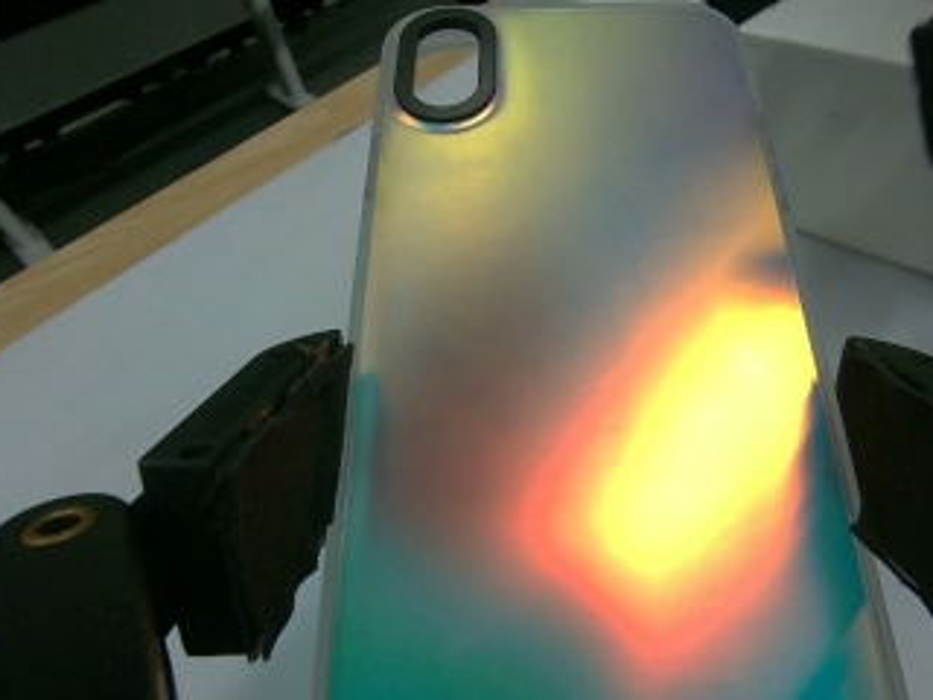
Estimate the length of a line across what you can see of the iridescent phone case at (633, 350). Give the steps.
Real span ≈ 6.2 cm
Edge pixels: (357, 350), (812, 350)
Apparent span = 812 - 357 = 455 px
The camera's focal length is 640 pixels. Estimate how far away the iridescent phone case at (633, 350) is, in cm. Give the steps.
Distance = focal length × real span / apparent span = 640 × 6.2 / 455 = 8.7 cm
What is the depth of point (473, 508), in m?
0.077
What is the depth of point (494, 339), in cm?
8.6
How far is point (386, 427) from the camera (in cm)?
8.1
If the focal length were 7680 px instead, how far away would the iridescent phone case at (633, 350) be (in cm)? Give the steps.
Distance = focal length × real span / apparent span = 7680 × 6.2 / 455 = 104.7 cm
